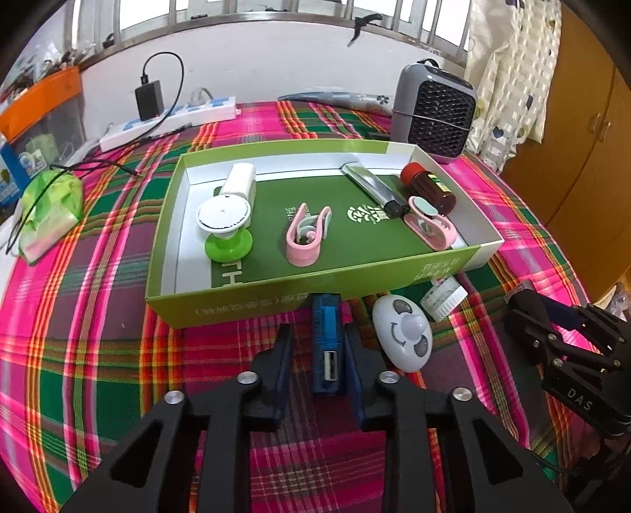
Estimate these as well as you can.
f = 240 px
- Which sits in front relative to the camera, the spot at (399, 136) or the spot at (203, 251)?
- The spot at (203, 251)
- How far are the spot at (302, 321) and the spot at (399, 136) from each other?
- Approximately 25.7cm
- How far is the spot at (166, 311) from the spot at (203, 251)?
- Approximately 6.1cm
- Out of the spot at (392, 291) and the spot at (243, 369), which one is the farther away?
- The spot at (392, 291)
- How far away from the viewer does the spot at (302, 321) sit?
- Approximately 13.4cm
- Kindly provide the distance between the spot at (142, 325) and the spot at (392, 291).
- Approximately 16.0cm
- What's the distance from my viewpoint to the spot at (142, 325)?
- Approximately 11.8cm
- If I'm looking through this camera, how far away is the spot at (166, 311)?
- Approximately 10.3cm
